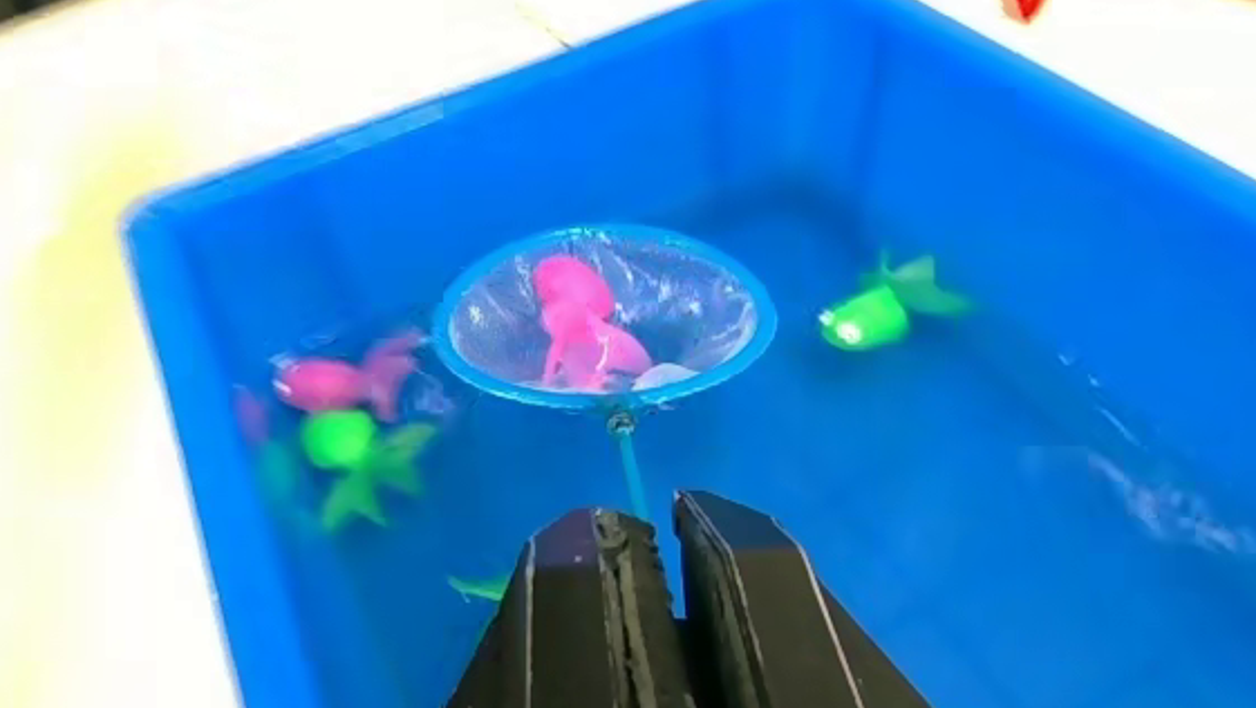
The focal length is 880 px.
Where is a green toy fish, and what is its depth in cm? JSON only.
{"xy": [872, 319], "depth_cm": 22.6}
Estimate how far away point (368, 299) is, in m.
0.247
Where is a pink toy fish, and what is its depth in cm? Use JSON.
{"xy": [310, 382], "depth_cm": 23.6}
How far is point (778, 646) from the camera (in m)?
0.065
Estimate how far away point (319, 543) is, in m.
0.210
